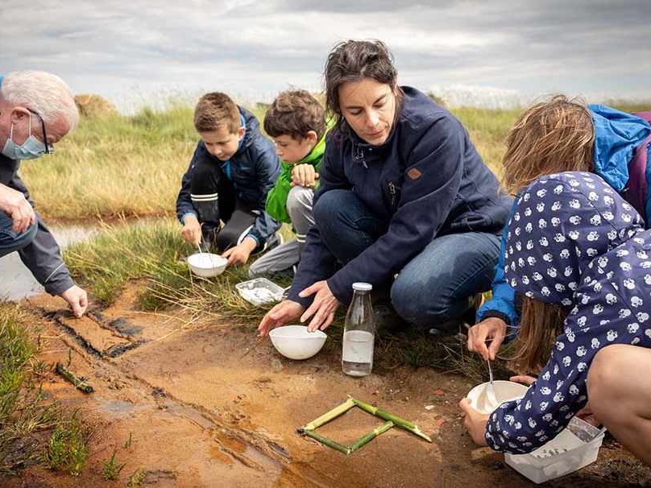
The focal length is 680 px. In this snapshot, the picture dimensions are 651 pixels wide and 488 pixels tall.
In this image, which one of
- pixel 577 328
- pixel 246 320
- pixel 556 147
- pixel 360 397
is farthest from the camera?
pixel 246 320

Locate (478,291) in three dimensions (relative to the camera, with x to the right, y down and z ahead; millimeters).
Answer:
(736, 226, 3317)

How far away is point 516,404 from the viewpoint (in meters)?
2.19

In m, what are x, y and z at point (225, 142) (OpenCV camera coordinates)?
(-0.68, -0.70, 4.67)

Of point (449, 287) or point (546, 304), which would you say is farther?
point (449, 287)

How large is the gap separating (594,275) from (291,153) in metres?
2.48

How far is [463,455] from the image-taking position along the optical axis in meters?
2.64

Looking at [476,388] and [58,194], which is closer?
[476,388]

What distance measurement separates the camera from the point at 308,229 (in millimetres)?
4202

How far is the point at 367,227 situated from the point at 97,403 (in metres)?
1.57

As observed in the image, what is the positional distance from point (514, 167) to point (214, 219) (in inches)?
119

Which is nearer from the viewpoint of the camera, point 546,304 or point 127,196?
point 546,304

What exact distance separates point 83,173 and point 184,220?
4523 mm

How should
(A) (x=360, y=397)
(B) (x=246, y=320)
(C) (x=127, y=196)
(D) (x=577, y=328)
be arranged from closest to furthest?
(D) (x=577, y=328)
(A) (x=360, y=397)
(B) (x=246, y=320)
(C) (x=127, y=196)

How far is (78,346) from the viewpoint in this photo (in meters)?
3.66

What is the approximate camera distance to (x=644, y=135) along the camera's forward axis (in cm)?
273

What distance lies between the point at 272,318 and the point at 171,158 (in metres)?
7.38

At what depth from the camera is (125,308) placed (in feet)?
13.9

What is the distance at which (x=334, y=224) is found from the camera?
354 centimetres

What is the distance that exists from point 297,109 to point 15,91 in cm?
153

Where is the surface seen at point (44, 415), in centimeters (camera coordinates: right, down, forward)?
(-112, 68, 268)

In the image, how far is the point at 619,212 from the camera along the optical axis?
78.6 inches

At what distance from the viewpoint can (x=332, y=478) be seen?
245 cm
